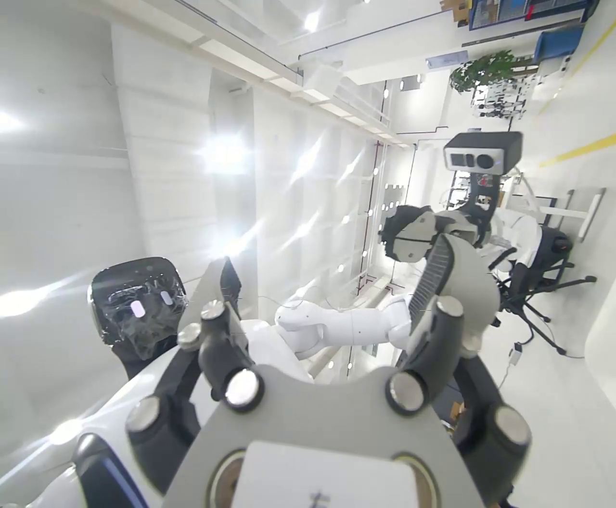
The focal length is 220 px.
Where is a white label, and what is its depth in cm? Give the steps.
Position in the image: (279, 475)
Endpoints: (240, 474), (413, 474)
Apparent size = 413 − 240 = 173 px
True size ≈ 3.5 cm
Distance = focal length × true size / apparent size = 220 × 3.5 / 173 = 4.5 cm
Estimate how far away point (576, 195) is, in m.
2.29
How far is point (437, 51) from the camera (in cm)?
382.2
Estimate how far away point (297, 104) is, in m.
4.92
